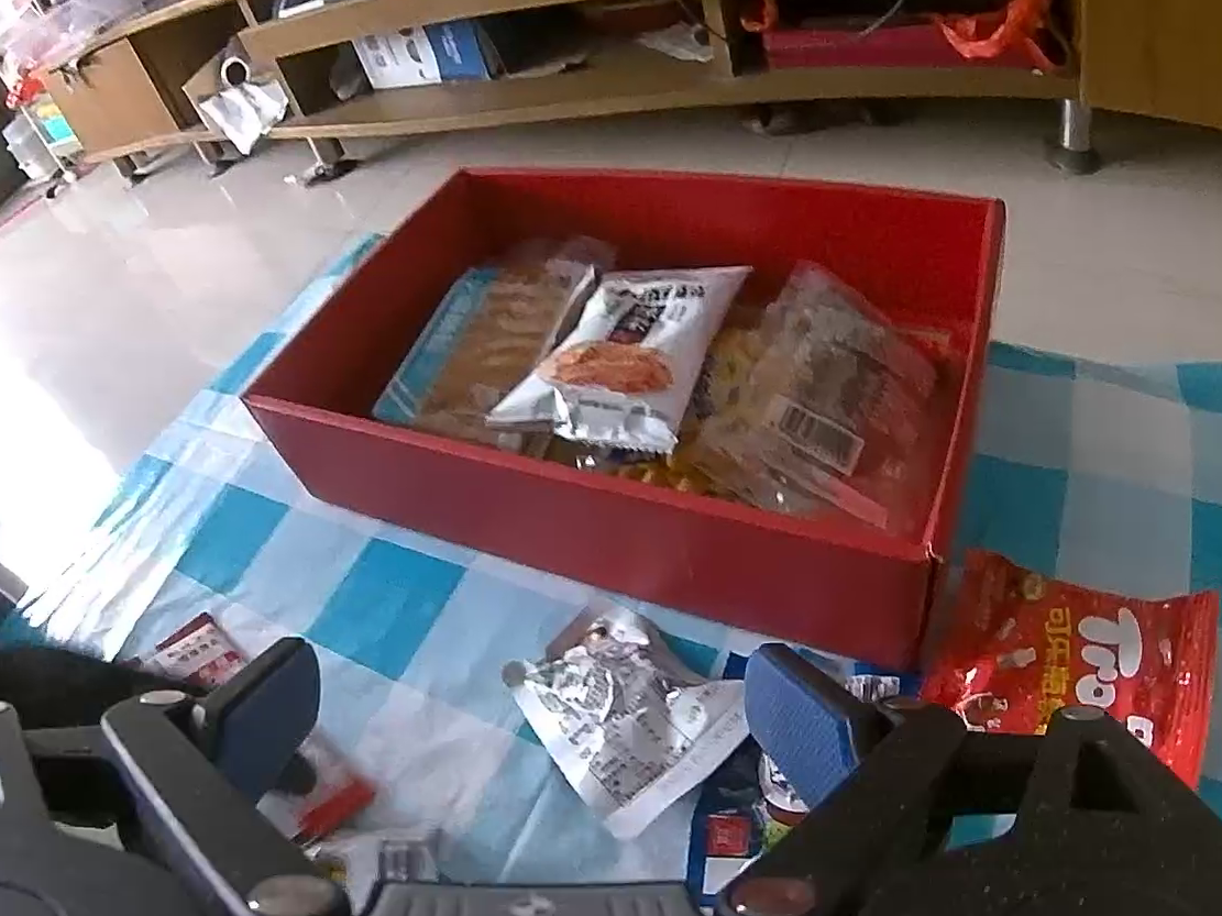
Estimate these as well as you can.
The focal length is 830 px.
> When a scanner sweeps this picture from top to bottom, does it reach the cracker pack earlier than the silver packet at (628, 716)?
yes
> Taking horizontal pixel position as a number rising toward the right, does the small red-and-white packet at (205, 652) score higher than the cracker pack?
no
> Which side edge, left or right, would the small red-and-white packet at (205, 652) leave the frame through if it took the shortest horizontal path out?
left
